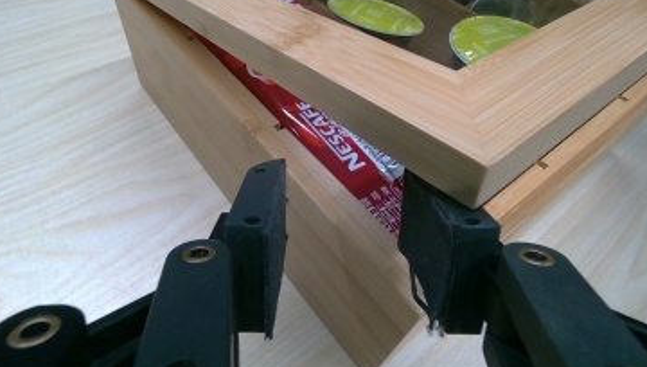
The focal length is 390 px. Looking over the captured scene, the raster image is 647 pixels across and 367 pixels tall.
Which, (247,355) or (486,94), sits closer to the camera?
(486,94)

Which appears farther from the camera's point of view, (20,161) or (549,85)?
(20,161)

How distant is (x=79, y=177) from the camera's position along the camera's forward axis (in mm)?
211

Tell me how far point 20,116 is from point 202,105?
0.480ft

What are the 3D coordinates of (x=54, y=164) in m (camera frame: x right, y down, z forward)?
(-0.151, -0.011, 0.214)

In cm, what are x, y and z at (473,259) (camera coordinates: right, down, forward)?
(2.7, 1.4, 7.2)

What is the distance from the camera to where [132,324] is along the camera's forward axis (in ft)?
0.22

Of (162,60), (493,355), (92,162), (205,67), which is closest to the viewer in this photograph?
(493,355)

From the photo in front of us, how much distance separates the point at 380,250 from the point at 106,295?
131 mm

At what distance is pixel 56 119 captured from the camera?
235mm

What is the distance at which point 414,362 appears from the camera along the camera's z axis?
17.0 cm

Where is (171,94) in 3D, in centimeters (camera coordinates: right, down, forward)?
(-8.3, -4.9, 20.9)

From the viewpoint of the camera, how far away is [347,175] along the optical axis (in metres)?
0.14

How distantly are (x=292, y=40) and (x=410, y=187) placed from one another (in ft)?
0.15

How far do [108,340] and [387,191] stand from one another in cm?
10.2

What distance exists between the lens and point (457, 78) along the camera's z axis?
86mm

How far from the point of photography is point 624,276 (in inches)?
8.08

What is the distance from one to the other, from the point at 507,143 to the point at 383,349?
9.2 cm

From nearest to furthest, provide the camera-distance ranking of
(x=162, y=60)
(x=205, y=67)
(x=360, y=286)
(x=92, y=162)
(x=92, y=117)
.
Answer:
(x=360, y=286) → (x=205, y=67) → (x=162, y=60) → (x=92, y=162) → (x=92, y=117)

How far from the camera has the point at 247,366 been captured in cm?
16.1

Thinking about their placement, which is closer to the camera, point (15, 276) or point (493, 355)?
point (493, 355)

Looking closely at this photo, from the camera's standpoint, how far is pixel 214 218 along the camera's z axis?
7.97 inches

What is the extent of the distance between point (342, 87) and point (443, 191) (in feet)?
0.10
